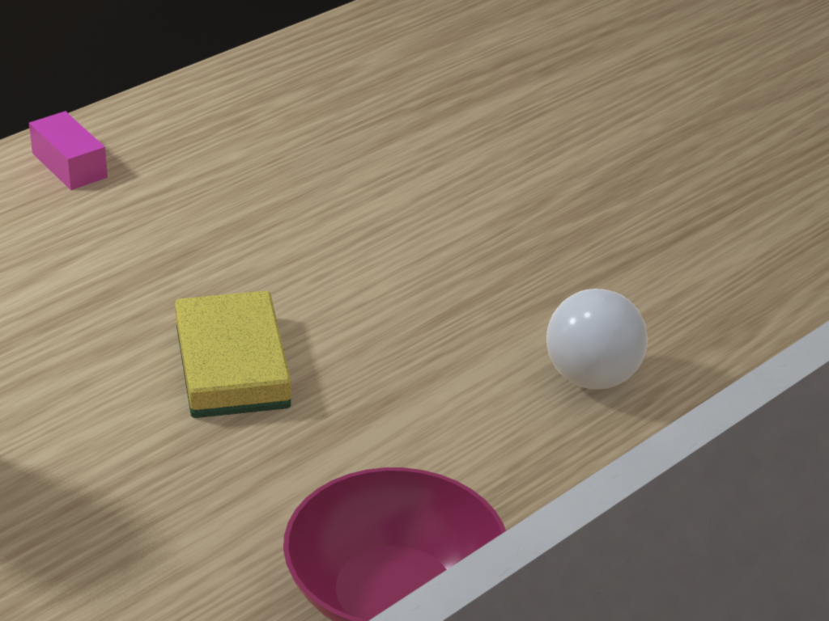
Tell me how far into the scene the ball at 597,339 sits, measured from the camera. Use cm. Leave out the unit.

115.3

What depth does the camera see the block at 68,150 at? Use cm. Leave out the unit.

135.8

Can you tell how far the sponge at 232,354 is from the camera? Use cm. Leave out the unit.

117.5

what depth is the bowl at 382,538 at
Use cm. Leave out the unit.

106.8

